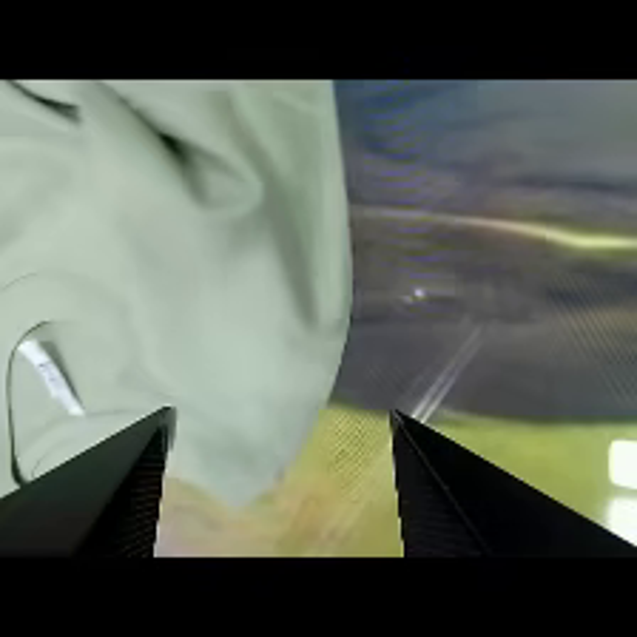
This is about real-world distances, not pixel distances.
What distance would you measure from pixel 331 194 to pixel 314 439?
101 millimetres

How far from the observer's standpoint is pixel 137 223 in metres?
0.26

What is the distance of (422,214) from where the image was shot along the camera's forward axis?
21.1 cm

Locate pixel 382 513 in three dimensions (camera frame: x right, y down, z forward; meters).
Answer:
(0.043, 0.065, 0.264)

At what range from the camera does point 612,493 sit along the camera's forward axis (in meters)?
0.21

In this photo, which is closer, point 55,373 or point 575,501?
point 575,501

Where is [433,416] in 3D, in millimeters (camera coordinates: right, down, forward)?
(57, 23, 235)

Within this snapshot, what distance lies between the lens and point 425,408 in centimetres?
23.5

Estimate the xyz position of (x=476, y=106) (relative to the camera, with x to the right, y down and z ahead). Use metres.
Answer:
(0.058, -0.072, 0.191)

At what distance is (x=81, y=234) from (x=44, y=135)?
0.04 metres

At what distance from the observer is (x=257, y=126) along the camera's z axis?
22.5cm

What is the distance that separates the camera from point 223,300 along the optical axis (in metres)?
0.25

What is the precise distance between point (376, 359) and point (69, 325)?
14.4 cm

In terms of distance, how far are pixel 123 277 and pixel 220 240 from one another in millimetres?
54

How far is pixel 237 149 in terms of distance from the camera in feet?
0.75

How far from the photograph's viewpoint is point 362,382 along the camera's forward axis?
24.6 centimetres

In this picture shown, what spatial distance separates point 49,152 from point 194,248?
81mm

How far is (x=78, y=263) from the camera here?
284mm

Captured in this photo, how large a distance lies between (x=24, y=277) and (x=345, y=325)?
0.16 meters

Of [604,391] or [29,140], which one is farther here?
[29,140]

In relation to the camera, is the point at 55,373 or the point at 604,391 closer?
the point at 604,391
